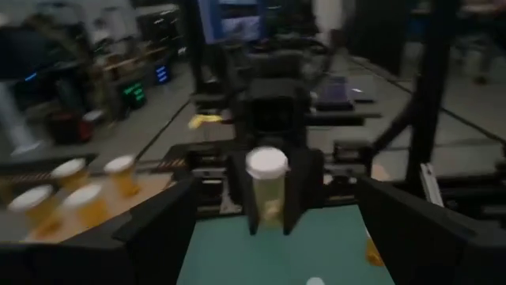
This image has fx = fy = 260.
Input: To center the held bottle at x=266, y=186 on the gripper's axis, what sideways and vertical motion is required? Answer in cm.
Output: 0.3 cm left / 2.9 cm down
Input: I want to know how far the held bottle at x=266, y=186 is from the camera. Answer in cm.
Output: 17.0 cm
